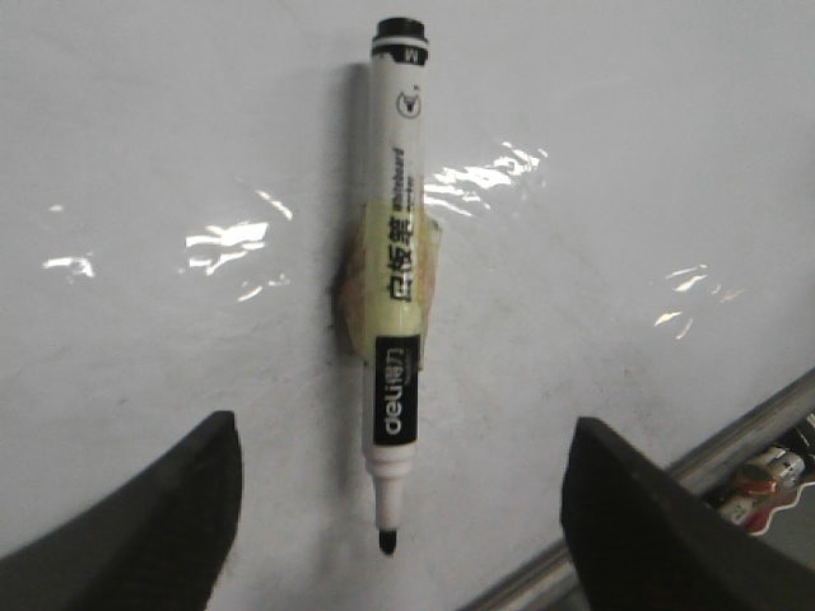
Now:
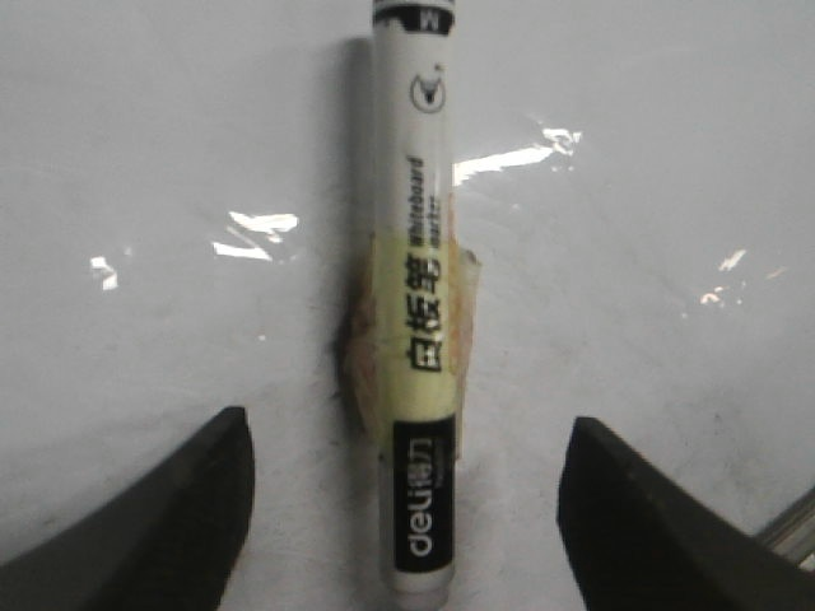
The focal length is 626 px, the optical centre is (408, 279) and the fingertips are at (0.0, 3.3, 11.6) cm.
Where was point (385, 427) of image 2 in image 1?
[369, 341]
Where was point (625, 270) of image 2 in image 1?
[555, 250]
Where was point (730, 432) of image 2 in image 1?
[637, 385]
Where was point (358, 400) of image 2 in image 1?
[348, 326]
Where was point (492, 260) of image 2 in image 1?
[451, 232]
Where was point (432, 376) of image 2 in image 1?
[404, 304]
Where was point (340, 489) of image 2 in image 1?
[331, 399]
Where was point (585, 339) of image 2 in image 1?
[521, 300]
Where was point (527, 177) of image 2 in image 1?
[482, 174]
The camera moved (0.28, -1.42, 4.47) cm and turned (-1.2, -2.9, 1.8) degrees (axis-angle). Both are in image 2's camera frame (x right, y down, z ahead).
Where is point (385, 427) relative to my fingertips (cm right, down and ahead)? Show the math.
In image 1: (369, 341)
Lens distortion: small
Without the rotation = (369, 341) rotated by (1.2, 2.9, -1.8) degrees = (403, 328)
Parallax in y = 328 - 427 = -99 px
Pixels from centre = 328 - 279 = 49 px
Depth = (focal length * move down - pixels from centre * move ahead) / parallax = (626 * (-1.42) - 49 * 4.47) / (-99) = (-888.92 - 219.03) / (-99) = -1107.95 / (-99) = 11.2 cm
Right of the camera = (x - centre x) * depth / focal length = (385 - 408) * 11.2 / 626 = -0.4 cm
Down from the camera = (y - centre y) * depth / focal length = (427 - 279) * 11.2 / 626 = 2.6 cm
Offset = (right, down, depth) - fingertips = (-0.4, 2.6, 11.2) - (0.0, 3.3, 11.6) = (-0.4, -0.7, -0.4) cm
Would the fingertips close on that exact spot? yes
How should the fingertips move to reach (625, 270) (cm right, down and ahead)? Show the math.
In image 1: (555, 250)
Lens distortion: small
Without the rotation = (555, 250) rotated by (1.2, 2.9, -1.8) degrees = (588, 231)
Parallax in y = 231 - 270 = -39 px
Pixels from centre = 231 - 279 = -48 px
Depth = (focal length * move down - pixels from centre * move ahead) / parallax = (626 * (-1.42) - (-48) * 4.47) / (-39) = (-888.92 - (-214.56)) / (-39) = -674.36 / (-39) = 17.3 cm
Right of the camera = (x - centre x) * depth / focal length = (625 - 408) * 17.3 / 626 = 6.0 cm
Down from the camera = (y - centre y) * depth / focal length = (270 - 279) * 17.3 / 626 = -0.2 cm
Offset = (right, down, depth) - fingertips = (6.0, -0.2, 17.3) - (0.0, 3.3, 11.6) = (6.0, -3.5, 5.7) cm
Would the fingertips close on that exact spot? no
